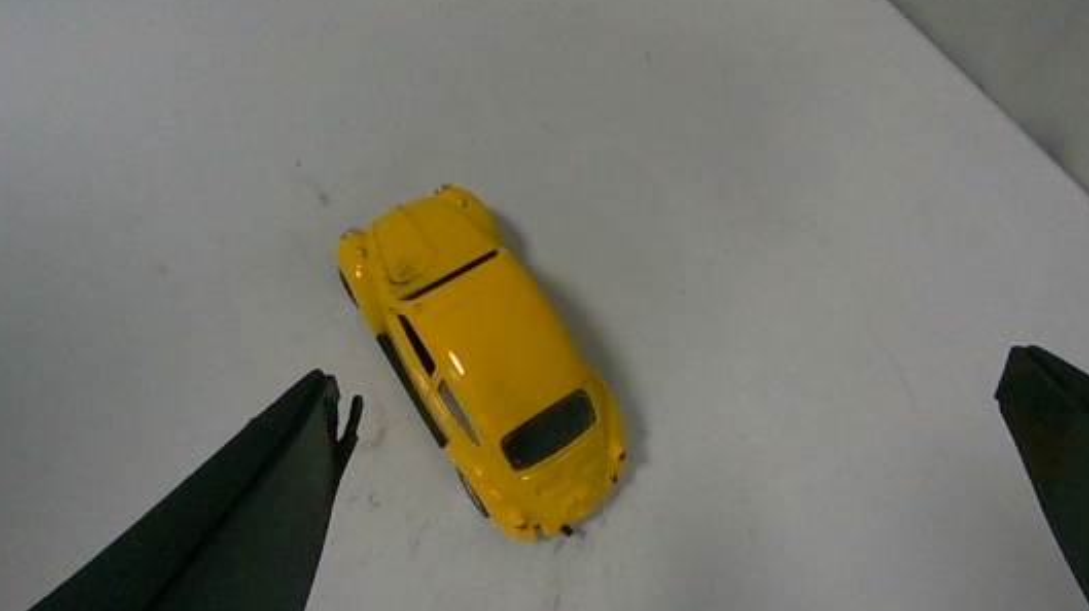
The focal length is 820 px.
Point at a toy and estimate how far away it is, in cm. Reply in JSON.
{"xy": [499, 383], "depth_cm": 20.7}
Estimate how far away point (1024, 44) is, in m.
0.306
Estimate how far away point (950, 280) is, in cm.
28.6
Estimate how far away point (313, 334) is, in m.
0.245
